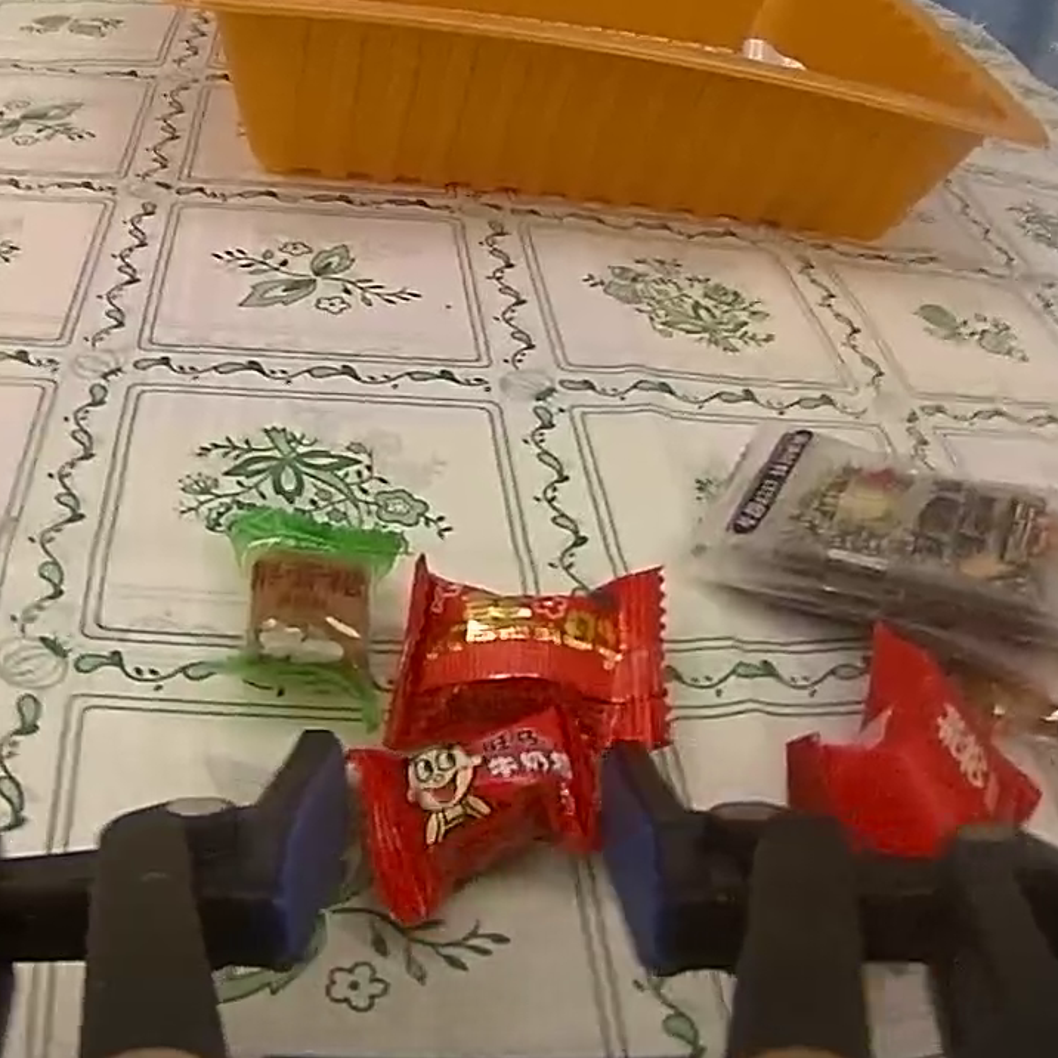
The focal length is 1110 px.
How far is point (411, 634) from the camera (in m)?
0.182
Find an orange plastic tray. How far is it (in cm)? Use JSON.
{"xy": [429, 22], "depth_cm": 26.4}
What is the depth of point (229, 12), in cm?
25.5
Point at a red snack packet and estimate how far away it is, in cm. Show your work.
Location: (486, 656)
Edge pixels: (402, 653), (662, 656)
Span in the image = √((662 − 402)² + (656 − 653)²) = 260 px
Actual span ≈ 4.4 cm
Depth = focal length × actual span / span in the image = 1110 × 4.4 / 260 = 18.8 cm
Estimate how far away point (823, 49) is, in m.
0.420
